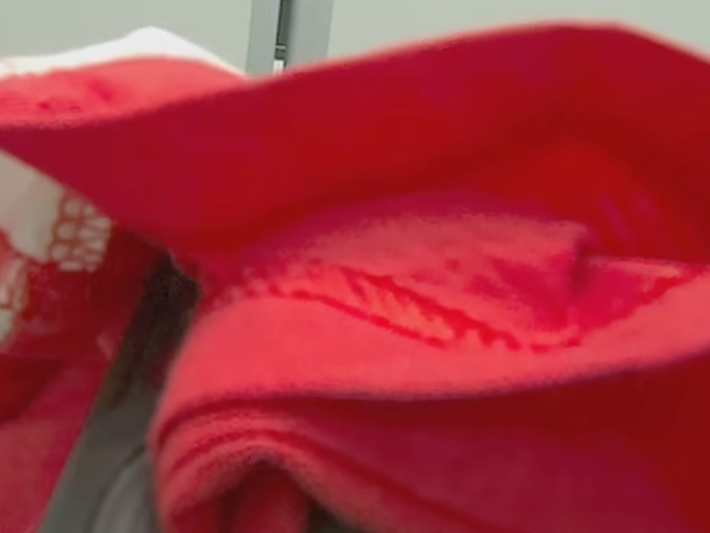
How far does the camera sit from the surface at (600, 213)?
0.089 m.
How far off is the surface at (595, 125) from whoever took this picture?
0.086 m.
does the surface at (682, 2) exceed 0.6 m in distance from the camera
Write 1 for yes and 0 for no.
1
